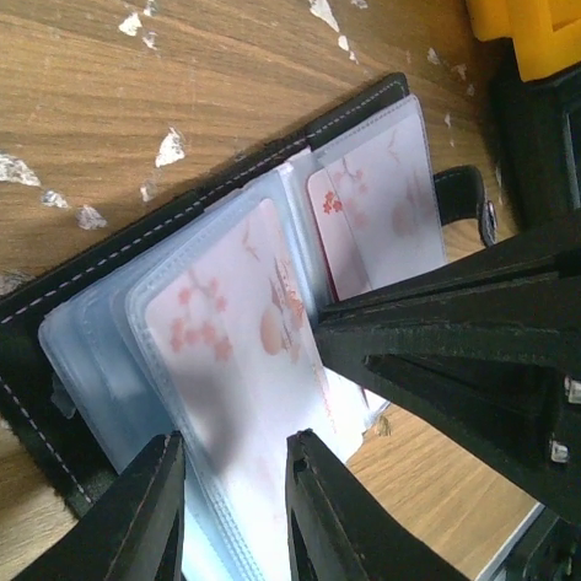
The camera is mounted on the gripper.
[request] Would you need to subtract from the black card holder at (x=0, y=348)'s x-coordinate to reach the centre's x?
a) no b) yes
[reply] a)
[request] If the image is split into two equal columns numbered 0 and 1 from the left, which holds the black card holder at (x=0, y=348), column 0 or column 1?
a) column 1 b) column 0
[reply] b)
